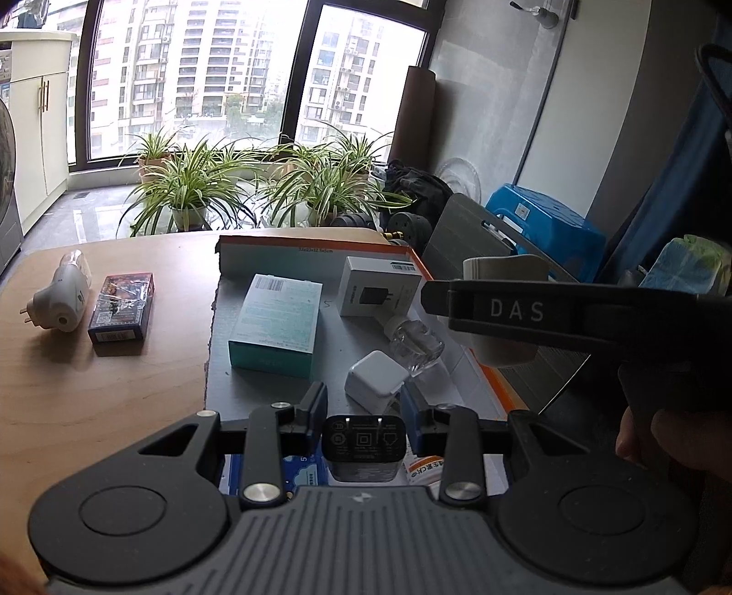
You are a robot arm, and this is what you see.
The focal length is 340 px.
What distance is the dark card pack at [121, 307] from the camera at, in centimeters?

26.9 cm.

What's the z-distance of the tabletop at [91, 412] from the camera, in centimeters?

19.9 cm.

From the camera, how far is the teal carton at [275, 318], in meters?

0.286 m.

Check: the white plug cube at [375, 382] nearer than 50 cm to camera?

Yes.

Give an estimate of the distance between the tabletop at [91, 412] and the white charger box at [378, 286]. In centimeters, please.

29.0 cm.

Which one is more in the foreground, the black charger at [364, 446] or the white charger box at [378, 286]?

The black charger.

